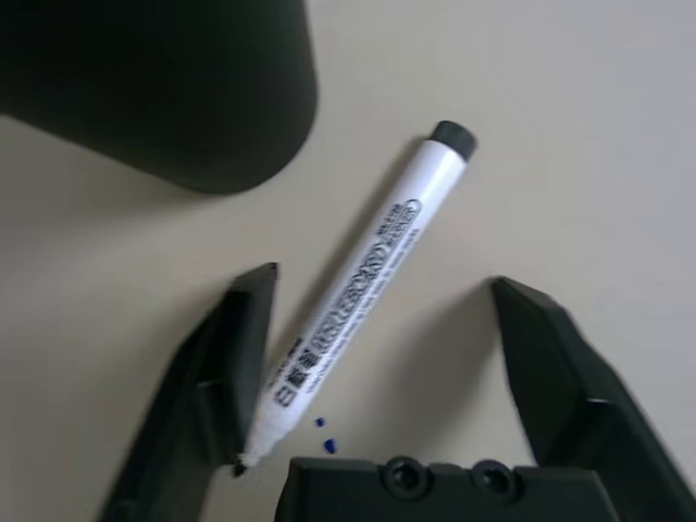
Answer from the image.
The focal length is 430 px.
The real-world distance between point <568, 424> and the black-capped marker at <352, 282> is approximately 6.4cm.
Compared with point <350, 319>, point <28, 233> is farther from the lens by 2.2cm.
The segment joining point <186, 420> and point <296, 371> has a length of 4.9cm.
The photo places the black-capped marker at <352, 282> at a depth of 12.4cm.
Point <568, 424> sits 8.1cm from the camera.
The range from the camera to point <296, 371> is 12.3cm.
From point <74, 419> to point <460, 299> it is 13.2cm.
